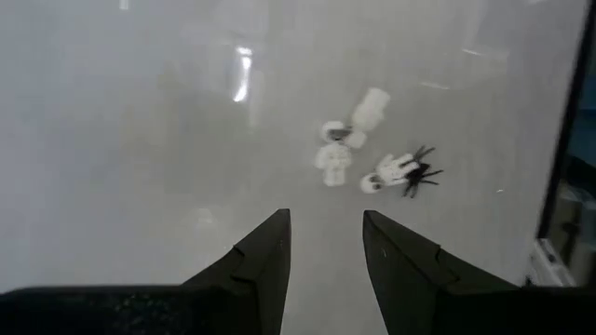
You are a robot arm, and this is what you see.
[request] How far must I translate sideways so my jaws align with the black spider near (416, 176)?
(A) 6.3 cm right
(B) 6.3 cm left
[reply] (A)
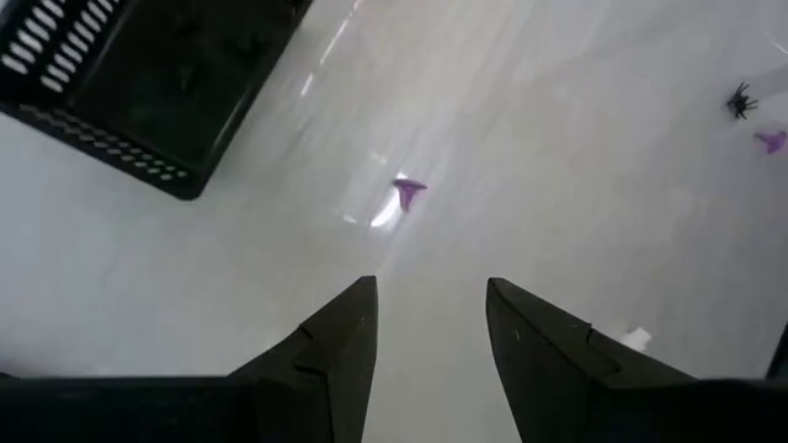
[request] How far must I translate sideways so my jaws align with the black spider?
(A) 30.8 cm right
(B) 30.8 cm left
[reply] (A)
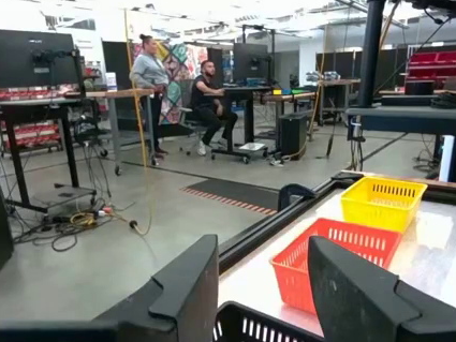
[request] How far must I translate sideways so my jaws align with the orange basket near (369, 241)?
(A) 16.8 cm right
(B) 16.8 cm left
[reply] (A)
